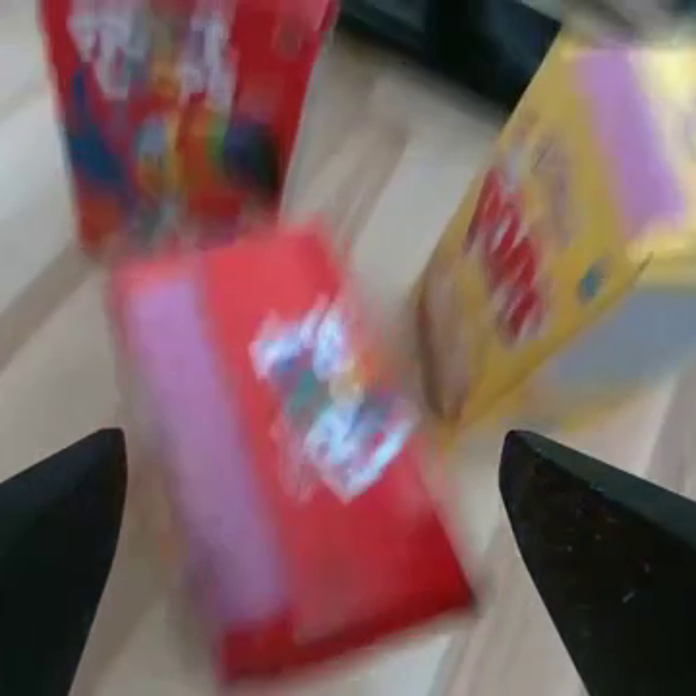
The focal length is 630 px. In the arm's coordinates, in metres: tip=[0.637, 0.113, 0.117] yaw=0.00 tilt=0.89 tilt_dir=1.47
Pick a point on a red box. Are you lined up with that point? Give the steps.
Red box: at (321, 559)
Going straight down, the gripper lands at: (319, 458)
Gap right in the image ≈ -0.003 m
Gap up in the image ≈ -0.019 m
Image right, in the arm's axes = (cos(yaw), sin(yaw)) = (cos(0.00), sin(0.00)) = (1.000, 0.000)
Image up, in the arm's axes = (-sin(yaw), cos(yaw)) = (0.000, 1.000)
Move = gap right × image right + gap up × image up = -0.003 × (1.000, 0.000) + (-0.019) × (0.000, 1.000) = (-0.003, -0.019) m
New position = tip + move = (0.637, 0.113) + (-0.003, -0.019) = (0.634, 0.094) m
Distance to move = √((-0.003)² + (-0.019)²) = 0.019 m
Lined up (within 0.02 m)? 0.019 < 0.02, so yes
